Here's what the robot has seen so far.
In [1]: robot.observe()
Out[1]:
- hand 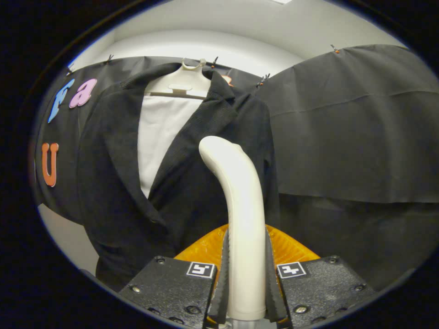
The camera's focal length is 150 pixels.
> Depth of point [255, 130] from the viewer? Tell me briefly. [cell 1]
24.7 cm, roughly.
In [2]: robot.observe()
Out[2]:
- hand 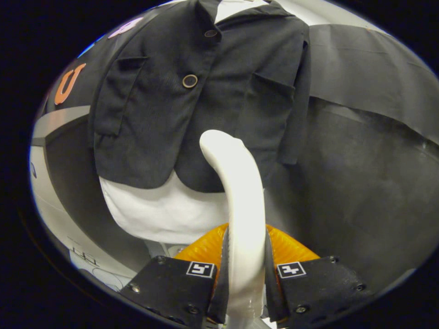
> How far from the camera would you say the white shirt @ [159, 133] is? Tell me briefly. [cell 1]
That's 21.4 cm.
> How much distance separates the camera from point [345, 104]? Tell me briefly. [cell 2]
28.1 cm from the camera.
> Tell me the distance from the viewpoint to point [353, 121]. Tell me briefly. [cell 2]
I'd say 27.2 cm.
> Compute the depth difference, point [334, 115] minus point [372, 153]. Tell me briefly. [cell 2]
9.8 cm more distance.
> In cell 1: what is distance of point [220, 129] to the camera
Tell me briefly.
Maybe 21.9 cm.
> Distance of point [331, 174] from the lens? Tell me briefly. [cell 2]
Roughly 37.5 cm.
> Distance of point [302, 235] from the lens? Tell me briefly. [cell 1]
Roughly 44.1 cm.
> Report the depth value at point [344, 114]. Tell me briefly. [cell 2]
It's roughly 29.2 cm from the lens.
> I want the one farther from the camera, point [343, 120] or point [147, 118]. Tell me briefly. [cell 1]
It's point [343, 120].
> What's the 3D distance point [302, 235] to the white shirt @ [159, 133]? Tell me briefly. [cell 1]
Approximately 59.7 cm.
